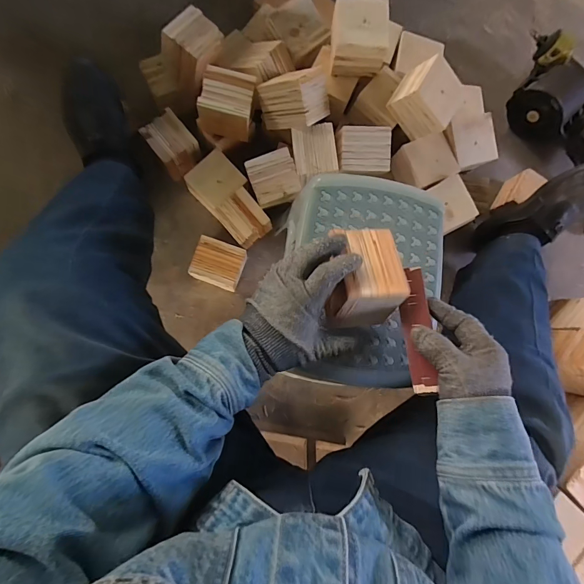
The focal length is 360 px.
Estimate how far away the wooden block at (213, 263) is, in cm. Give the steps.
Edge pixels: (193, 253), (242, 271)
Physical size ≈ 11.0 cm
Size in pixels = √((242 - 193)² + (271 - 253)²) = 52 px
Depth = focal length · physical size / size in pixels = 360 · 11.0 / 52 = 76.2 cm
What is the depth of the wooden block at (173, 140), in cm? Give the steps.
Edge pixels: (153, 119), (191, 169)
Physical size ≈ 13.4 cm
Size in pixels = √((191 - 153)² + (169 - 119)²) = 63 px
Depth = focal length · physical size / size in pixels = 360 · 13.4 / 63 = 76.6 cm
